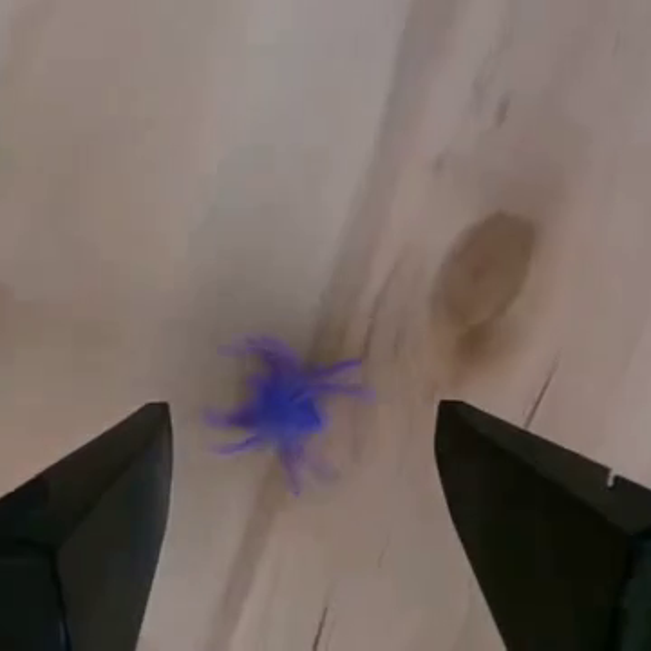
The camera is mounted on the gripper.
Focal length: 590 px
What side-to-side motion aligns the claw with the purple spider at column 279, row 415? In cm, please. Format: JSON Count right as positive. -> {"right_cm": -0.6}
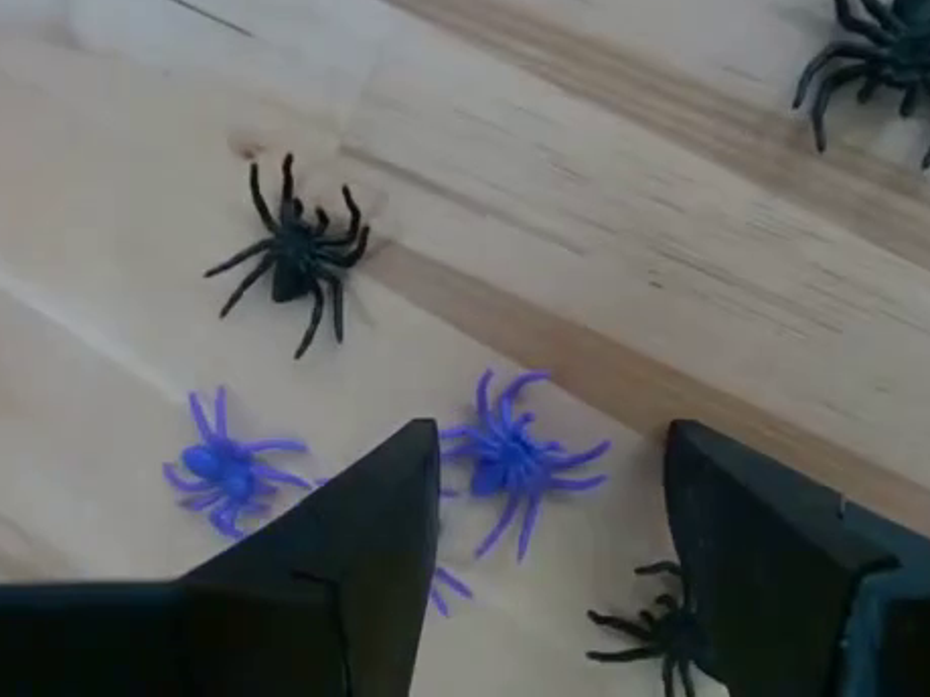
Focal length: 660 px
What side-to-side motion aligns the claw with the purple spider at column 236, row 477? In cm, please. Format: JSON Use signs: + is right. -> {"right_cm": -6.3}
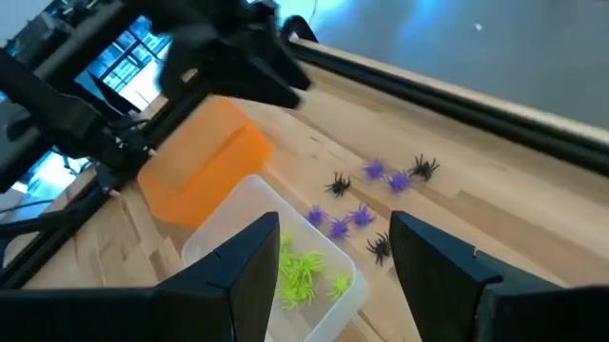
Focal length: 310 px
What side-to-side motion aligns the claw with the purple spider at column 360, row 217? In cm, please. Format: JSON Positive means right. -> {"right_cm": 4.4}
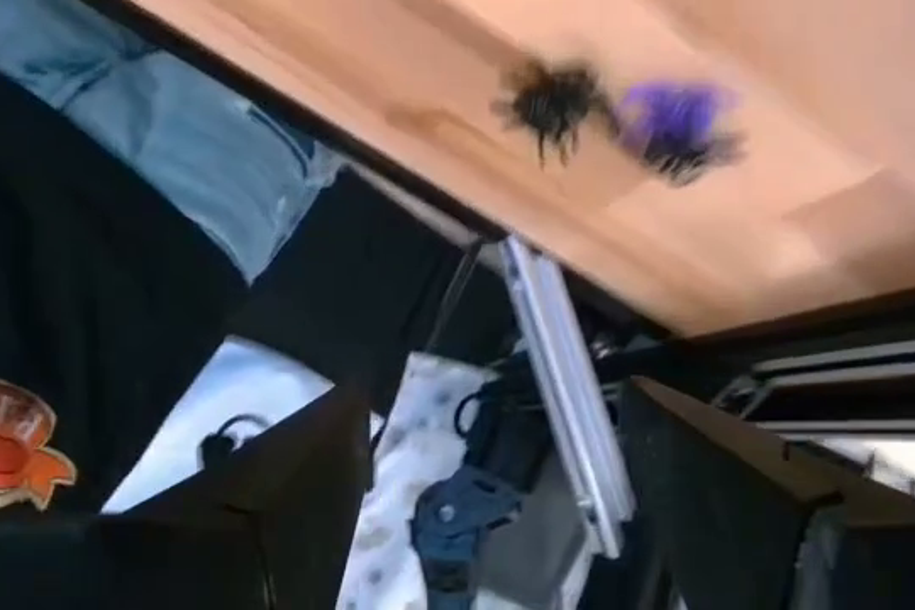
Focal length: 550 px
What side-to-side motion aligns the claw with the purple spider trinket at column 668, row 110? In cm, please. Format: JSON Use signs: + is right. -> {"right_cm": 5.1}
